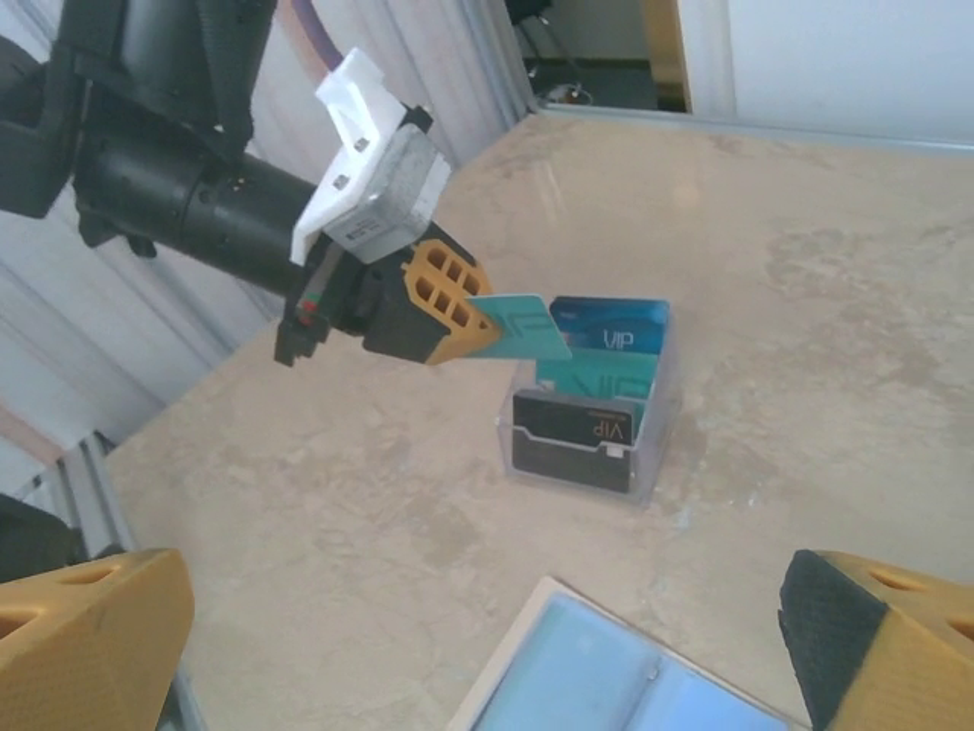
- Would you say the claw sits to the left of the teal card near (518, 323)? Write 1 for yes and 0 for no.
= 1
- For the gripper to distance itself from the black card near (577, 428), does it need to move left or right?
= left
